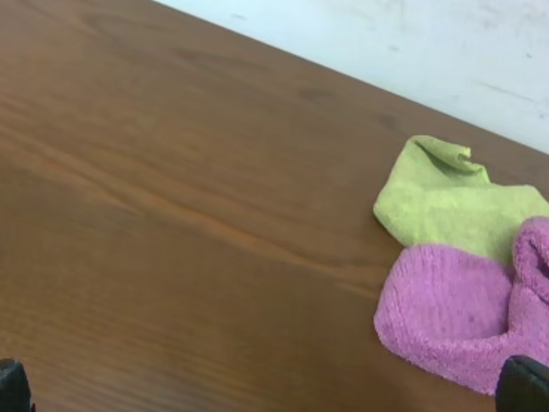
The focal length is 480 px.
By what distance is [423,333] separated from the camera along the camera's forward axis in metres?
0.30

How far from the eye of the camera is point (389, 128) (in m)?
0.53

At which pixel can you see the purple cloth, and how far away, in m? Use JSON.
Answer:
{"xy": [528, 319], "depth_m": 0.306}

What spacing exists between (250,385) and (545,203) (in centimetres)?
32.3

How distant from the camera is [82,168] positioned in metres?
0.33

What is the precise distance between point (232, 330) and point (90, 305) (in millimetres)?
80

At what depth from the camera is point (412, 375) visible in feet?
0.97

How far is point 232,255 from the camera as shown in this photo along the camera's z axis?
319mm

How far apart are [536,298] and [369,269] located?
0.11 meters

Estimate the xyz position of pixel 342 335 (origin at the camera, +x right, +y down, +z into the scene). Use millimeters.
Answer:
(42, 80, 300)

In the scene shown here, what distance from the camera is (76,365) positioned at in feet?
0.76

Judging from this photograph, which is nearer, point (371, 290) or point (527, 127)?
point (371, 290)

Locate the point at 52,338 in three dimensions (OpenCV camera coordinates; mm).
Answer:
(-112, 67, 237)

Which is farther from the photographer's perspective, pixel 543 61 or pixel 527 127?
pixel 527 127

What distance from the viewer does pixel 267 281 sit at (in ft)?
1.02

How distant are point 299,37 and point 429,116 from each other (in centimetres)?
18.4

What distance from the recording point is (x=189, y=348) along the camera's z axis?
258 millimetres

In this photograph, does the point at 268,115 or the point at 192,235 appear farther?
the point at 268,115

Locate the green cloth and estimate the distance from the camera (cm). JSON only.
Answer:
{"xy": [454, 204], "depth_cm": 39.4}
